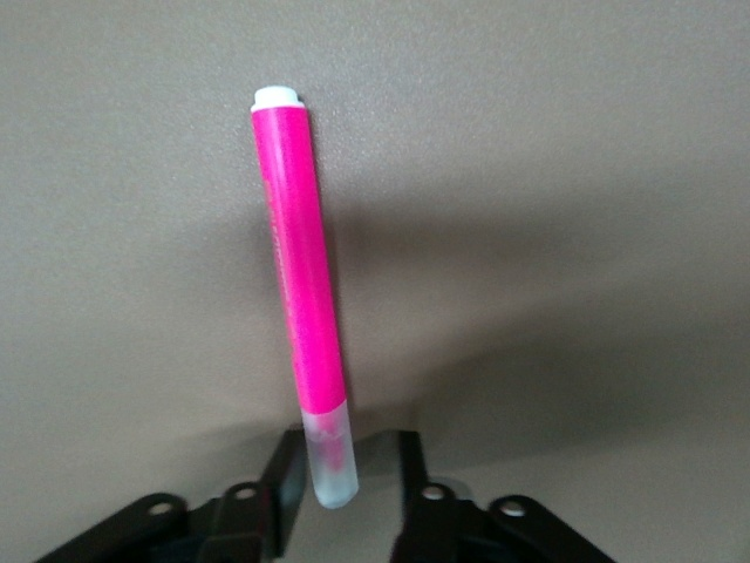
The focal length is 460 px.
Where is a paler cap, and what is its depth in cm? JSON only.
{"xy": [333, 462], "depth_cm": 14.9}
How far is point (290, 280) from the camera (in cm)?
13.2
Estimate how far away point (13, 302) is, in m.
0.145
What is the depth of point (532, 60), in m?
0.124
